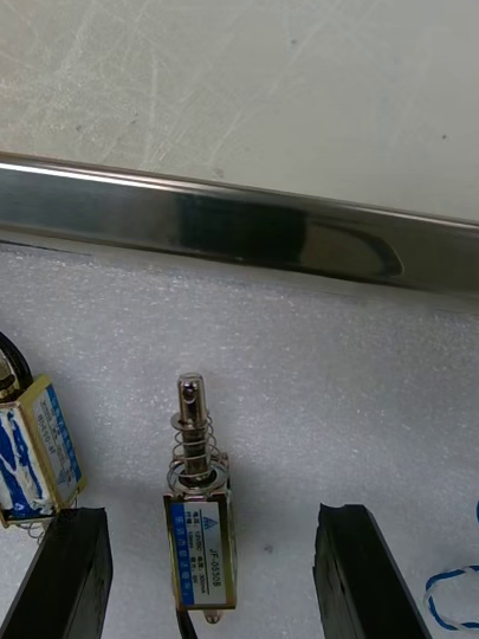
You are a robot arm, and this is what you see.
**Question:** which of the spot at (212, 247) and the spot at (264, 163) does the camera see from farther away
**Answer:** spot at (264, 163)

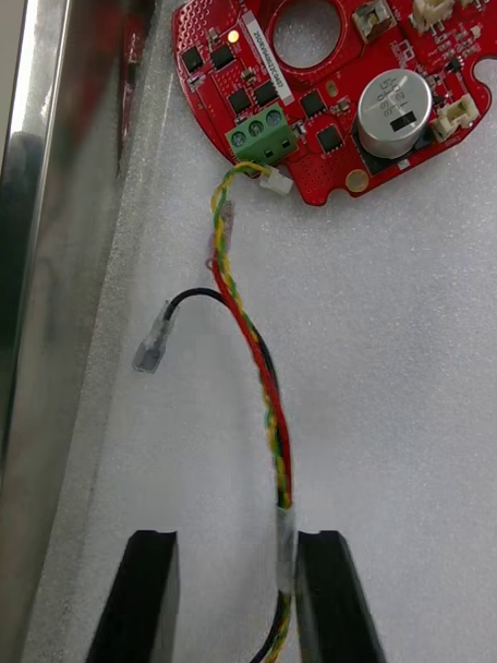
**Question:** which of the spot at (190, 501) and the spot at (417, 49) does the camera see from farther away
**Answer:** spot at (190, 501)

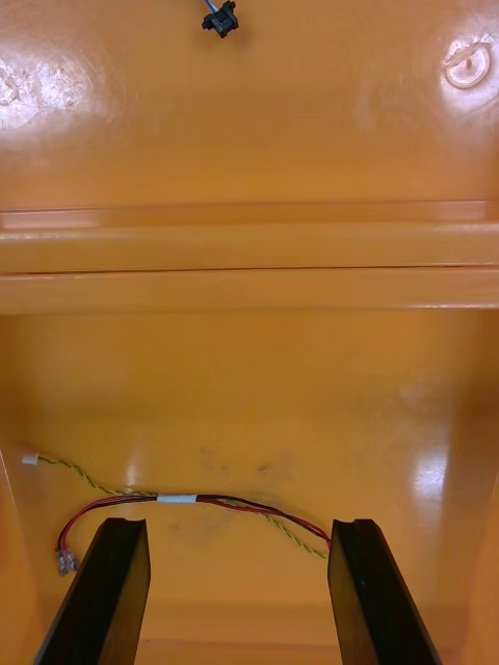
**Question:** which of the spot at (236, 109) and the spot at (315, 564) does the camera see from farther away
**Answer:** spot at (315, 564)

